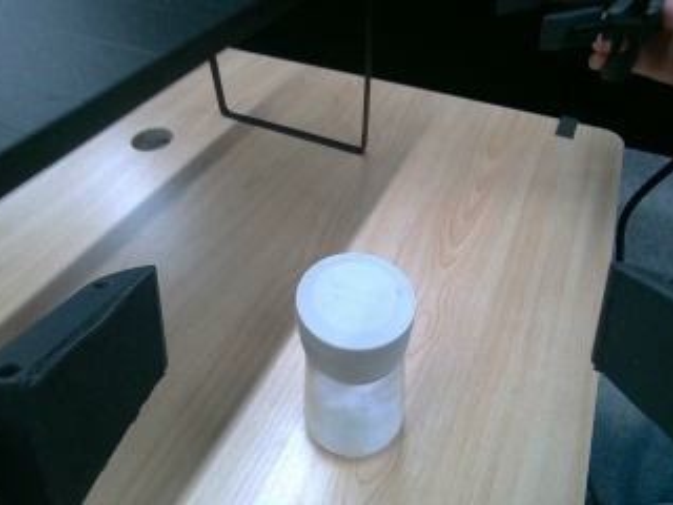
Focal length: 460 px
Question: Find the jar and give the pixel. Return JSON.
Answer: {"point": [354, 350]}

Question: Depth to pixel [659, 198], please. (Unit: centimeters) Return JSON.
Answer: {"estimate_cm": 137.2}

